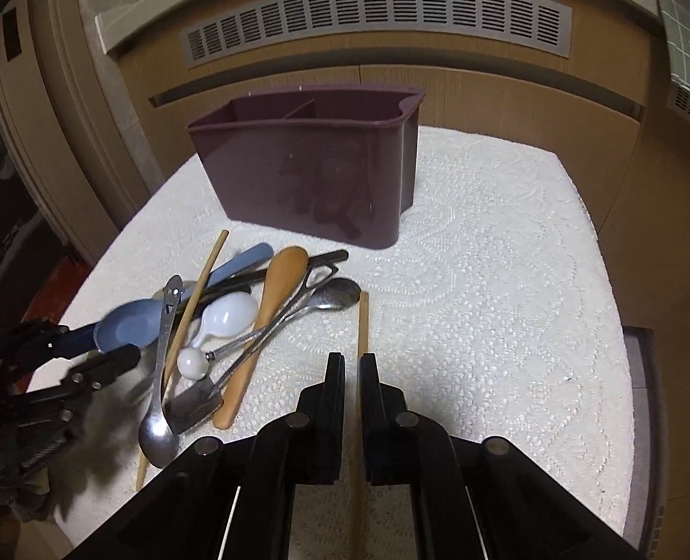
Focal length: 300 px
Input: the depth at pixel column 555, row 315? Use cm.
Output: 17.0
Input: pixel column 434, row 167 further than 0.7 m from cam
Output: no
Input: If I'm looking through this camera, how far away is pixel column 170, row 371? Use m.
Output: 0.164
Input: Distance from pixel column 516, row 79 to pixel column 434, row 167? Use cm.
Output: 19.3
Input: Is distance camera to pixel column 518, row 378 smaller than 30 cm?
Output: yes
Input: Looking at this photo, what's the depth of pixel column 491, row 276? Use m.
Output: 0.199
